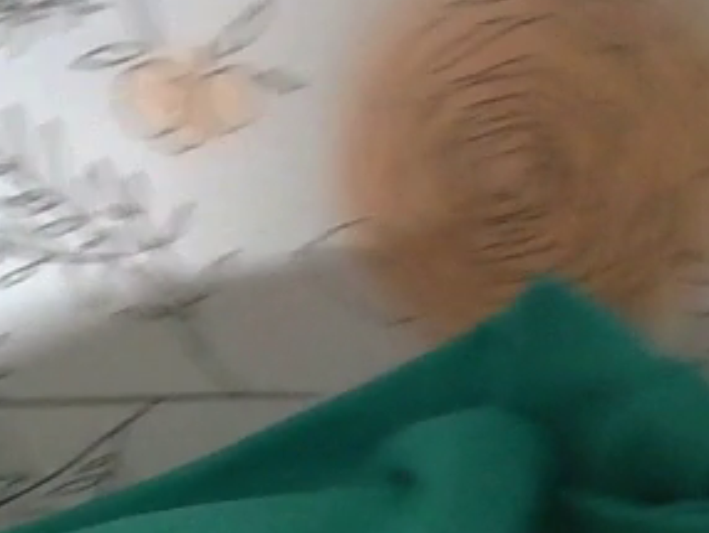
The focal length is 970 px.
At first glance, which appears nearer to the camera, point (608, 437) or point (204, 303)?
point (608, 437)

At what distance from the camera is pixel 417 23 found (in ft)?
0.373

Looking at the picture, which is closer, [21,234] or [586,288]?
[586,288]

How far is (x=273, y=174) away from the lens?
0.121 meters

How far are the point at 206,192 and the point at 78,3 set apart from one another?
30mm

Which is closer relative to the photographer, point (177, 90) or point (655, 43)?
point (655, 43)

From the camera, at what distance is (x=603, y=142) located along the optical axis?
0.107m

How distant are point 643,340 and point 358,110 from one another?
0.140ft

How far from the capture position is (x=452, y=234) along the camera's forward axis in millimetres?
114

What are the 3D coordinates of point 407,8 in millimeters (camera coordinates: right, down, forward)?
(6, -29, 114)

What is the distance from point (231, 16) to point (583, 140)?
4.6cm

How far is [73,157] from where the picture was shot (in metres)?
0.132

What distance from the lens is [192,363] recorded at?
12.8cm

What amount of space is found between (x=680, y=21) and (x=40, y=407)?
0.318 feet

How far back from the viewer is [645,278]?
0.348 ft

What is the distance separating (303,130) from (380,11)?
0.017 metres

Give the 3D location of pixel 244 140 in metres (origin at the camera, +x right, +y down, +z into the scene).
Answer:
(-0.013, -0.015, 0.123)

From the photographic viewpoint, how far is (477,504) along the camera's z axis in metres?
0.097

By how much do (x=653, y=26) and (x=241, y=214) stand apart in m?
0.053

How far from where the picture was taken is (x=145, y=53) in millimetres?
127

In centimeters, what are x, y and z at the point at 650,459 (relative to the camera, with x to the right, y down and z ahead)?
(3.1, 2.0, 9.9)
